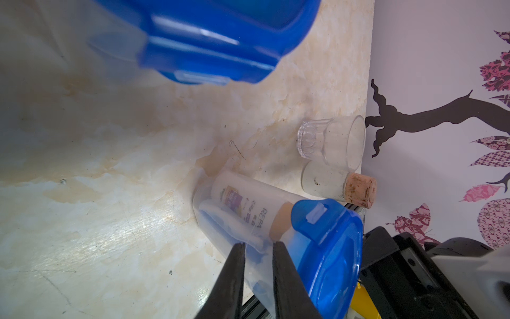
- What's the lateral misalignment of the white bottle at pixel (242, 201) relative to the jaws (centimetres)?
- Left: 1.3 cm.
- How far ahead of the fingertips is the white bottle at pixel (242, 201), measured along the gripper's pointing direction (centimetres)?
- Approx. 5.9 cm.
